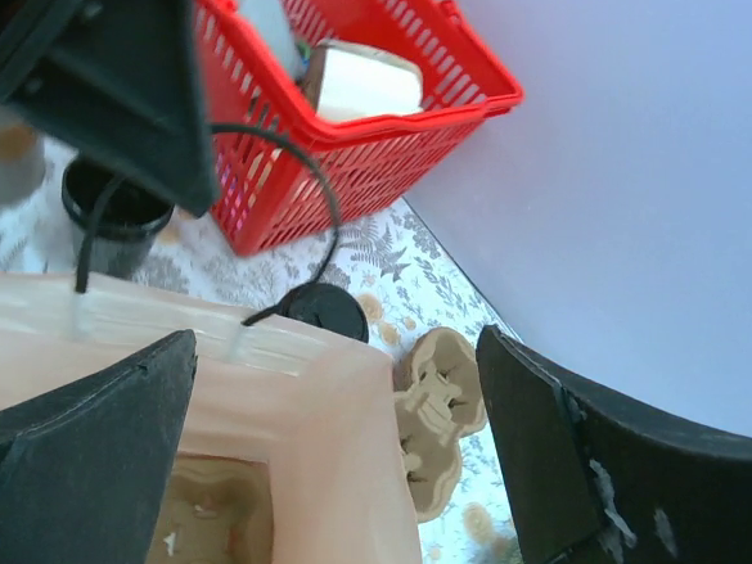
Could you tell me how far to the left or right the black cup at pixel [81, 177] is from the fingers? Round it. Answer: Left by 22 cm
